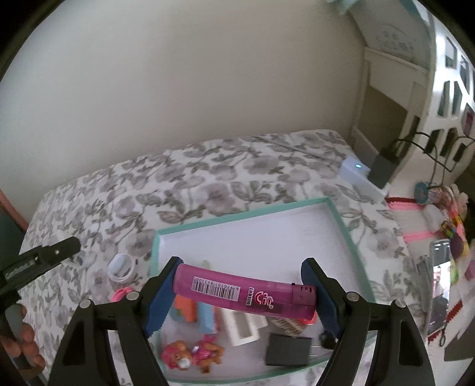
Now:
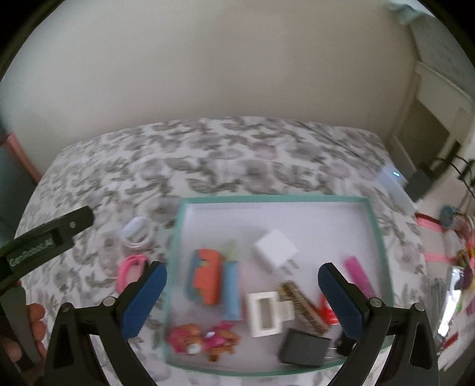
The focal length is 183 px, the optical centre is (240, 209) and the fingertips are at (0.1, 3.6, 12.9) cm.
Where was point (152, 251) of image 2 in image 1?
[137, 282]
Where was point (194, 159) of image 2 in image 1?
[161, 192]
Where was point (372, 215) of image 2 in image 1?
[336, 213]
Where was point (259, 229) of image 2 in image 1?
[227, 247]
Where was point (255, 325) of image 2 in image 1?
[234, 335]
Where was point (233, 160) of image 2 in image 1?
[197, 187]
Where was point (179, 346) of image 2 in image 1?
[172, 363]
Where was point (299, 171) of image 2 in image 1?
[258, 185]
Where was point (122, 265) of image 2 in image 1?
[113, 298]
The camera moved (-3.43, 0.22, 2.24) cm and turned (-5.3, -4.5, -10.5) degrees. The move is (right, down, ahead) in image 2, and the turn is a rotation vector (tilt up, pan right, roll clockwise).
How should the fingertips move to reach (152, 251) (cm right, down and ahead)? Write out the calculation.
Match in image 1: (137, 282)
Lens distortion: too large to triangulate
Depth ≈ 25.3 cm
Right of the camera ≈ -13.5 cm
Down from the camera ≈ 6.4 cm
Offset = (right, down, depth) - fingertips = (-13.5, 6.4, 25.3) - (0.1, 3.6, 12.9) = (-13.6, 2.8, 12.4) cm
Between the fingers? no
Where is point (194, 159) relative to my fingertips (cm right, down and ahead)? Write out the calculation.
Match in image 1: (161, 192)
Lens distortion: too large to triangulate
Depth ≈ 32.8 cm
Right of the camera ≈ -8.7 cm
Down from the camera ≈ -9.4 cm
Offset = (right, down, depth) - fingertips = (-8.7, -9.4, 32.8) - (0.1, 3.6, 12.9) = (-8.8, -13.0, 19.9) cm
Between the fingers? no
